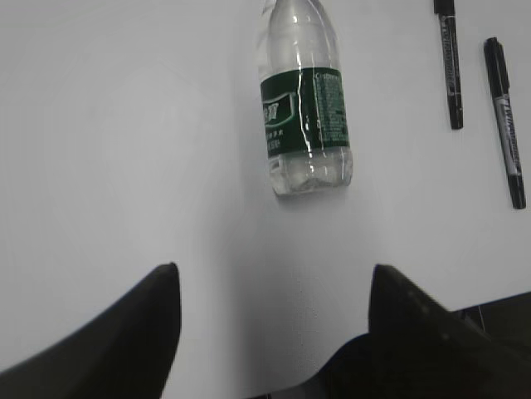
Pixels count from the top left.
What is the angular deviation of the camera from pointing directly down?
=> 5°.
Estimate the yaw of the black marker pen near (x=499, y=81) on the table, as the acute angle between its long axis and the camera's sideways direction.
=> 82°.
